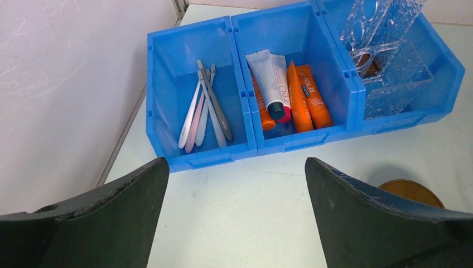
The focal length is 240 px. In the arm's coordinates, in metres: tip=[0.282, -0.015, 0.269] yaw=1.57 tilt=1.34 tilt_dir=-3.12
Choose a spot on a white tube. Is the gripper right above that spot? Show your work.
White tube: pixel (258, 60)
Where the gripper would land: (254, 221)
Offset right in the image ≈ 0.019 m
Offset up in the image ≈ 0.296 m
Image right, in the arm's axes = (cos(yaw), sin(yaw)) = (cos(1.57), sin(1.57)) = (0.001, 1.000)
Image up, in the arm's axes = (-sin(yaw), cos(yaw)) = (-1.000, 0.001)
Move = offset right × image right + offset up × image up = 0.019 × (0.001, 1.000) + 0.296 × (-1.000, 0.001) = (-0.296, 0.019) m
Target = tip + move = (0.282, -0.015) + (-0.296, 0.019) = (-0.014, 0.004) m
Distance to move = √((-0.296)² + 0.019²) = 0.297 m
Lined up (within 0.02 m)? 0.297 ≥ 0.02, so no
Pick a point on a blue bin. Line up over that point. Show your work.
Blue bin: pixel (201, 41)
Where the gripper would land: (254, 221)
Offset right in the image ≈ -0.088 m
Offset up in the image ≈ 0.314 m
Image right, in the arm's axes = (cos(yaw), sin(yaw)) = (cos(1.57), sin(1.57)) = (0.001, 1.000)
Image up, in the arm's axes = (-sin(yaw), cos(yaw)) = (-1.000, 0.001)
Move = offset right × image right + offset up × image up = -0.088 × (0.001, 1.000) + 0.314 × (-1.000, 0.001) = (-0.314, -0.088) m
Target = tip + move = (0.282, -0.015) + (-0.314, -0.088) = (-0.032, -0.103) m
Distance to move = √((-0.314)² + (-0.088)²) = 0.326 m
Lined up before the move (within 0.02 m)? 0.326 ≥ 0.02, so no
